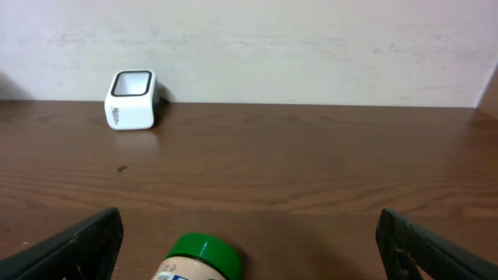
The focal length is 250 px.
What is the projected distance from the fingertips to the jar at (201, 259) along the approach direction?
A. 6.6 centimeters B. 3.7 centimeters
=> A
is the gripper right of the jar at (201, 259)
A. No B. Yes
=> B
